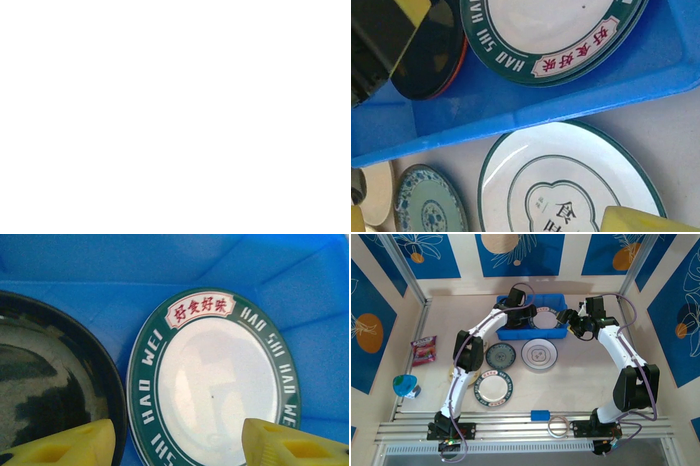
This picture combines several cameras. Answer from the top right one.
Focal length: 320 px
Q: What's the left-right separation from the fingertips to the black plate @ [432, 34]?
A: Around 5.6 centimeters left.
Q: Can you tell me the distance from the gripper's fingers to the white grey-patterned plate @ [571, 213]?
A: 20.8 centimeters in a straight line.
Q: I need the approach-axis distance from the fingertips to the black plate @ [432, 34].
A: The black plate @ [432, 34] is 29.8 centimeters ahead.
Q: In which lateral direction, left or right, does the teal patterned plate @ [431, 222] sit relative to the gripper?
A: Left, no doubt.
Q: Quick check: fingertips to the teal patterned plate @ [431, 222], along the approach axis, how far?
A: About 23.8 centimeters along the axis.
